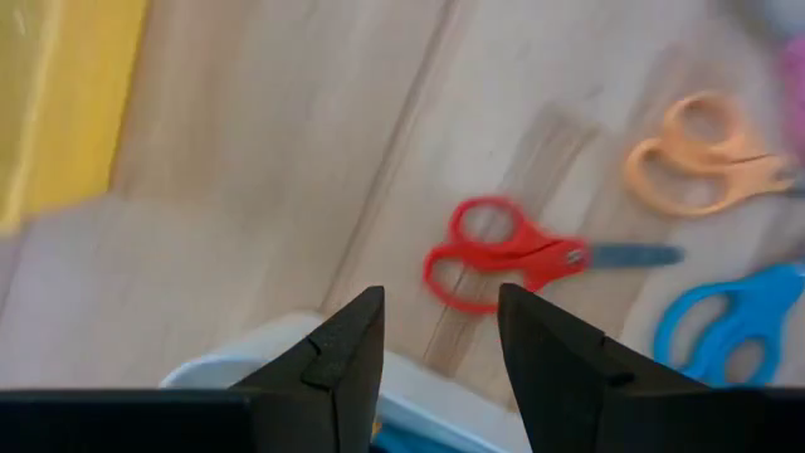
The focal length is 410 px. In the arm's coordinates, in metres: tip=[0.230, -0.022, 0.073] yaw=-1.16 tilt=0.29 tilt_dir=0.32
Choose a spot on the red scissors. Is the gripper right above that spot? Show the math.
Red scissors: pixel (549, 257)
Where the gripper would land: (423, 259)
Gap right in the picture ≈ 0.060 m
Gap up in the picture ≈ 0.000 m
Picture right, in the arm's axes = (cos(yaw), sin(yaw)) = (cos(-1.16), sin(-1.16)) = (0.399, -0.917)
Picture up, in the arm's axes = (-sin(yaw), cos(yaw)) = (0.917, 0.399)
Move = gap right * picture right + gap up * picture up = 0.060 * (0.399, -0.917) + 0.000 * (0.917, 0.399) = (0.024, -0.055) m
New position = tip + move = (0.230, -0.022) + (0.024, -0.055) = (0.254, -0.077) m
Length of the move = sqrt(0.024^2 + (-0.055)^2) = 0.060 m
Lined up (within 0.02 m)? 0.060 >= 0.02, so no
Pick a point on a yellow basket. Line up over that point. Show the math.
Yellow basket: pixel (52, 157)
Where the gripper would land: (423, 259)
Gap right in the picture ≈ -0.146 m
Gap up in the picture ≈ 0.044 m
Picture right, in the arm's axes = (cos(yaw), sin(yaw)) = (cos(-1.16), sin(-1.16)) = (0.399, -0.917)
Picture up, in the arm's axes = (-sin(yaw), cos(yaw)) = (0.917, 0.399)
Move = gap right * picture right + gap up * picture up = -0.146 * (0.399, -0.917) + 0.044 * (0.917, 0.399) = (-0.018, 0.151) m
New position = tip + move = (0.230, -0.022) + (-0.018, 0.151) = (0.212, 0.129) m
Length of the move = sqrt((-0.018)^2 + 0.151^2) = 0.152 m
Lined up before the move (within 0.02 m)? 0.152 >= 0.02, so no
